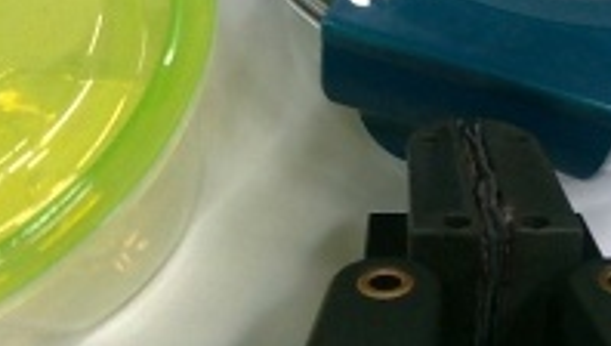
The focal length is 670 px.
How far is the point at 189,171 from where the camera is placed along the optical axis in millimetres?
172

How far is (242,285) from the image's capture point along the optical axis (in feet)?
0.523

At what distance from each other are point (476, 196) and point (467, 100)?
0.62 inches

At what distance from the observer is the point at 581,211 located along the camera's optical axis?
0.158 m

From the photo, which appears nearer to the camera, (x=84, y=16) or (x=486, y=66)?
(x=486, y=66)

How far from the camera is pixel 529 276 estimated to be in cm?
7.6

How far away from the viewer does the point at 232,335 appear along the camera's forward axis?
0.507 feet

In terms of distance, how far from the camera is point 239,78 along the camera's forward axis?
0.185m

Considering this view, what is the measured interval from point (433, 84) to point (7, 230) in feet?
0.214

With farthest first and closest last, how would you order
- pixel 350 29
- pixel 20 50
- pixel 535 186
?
pixel 20 50
pixel 350 29
pixel 535 186

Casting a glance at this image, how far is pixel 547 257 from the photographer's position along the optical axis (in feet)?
0.245

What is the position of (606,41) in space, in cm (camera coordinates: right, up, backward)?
(4.7, 2.1, -10.0)

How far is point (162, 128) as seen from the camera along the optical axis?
10.9 cm

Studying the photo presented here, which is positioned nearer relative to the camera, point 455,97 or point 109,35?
point 455,97

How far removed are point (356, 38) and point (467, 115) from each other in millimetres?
22

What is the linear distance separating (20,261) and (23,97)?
0.031 meters

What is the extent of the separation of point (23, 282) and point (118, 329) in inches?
2.46

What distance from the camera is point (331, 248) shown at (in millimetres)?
161

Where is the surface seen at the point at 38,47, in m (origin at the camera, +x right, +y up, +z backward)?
(-0.046, 0.022, -0.123)

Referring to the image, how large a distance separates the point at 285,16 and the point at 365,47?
3.69 inches

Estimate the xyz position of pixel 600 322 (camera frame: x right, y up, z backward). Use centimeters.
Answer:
(2.9, -1.5, -6.3)

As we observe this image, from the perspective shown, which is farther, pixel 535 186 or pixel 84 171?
pixel 84 171

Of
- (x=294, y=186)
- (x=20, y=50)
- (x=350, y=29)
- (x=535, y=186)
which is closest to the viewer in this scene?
(x=535, y=186)
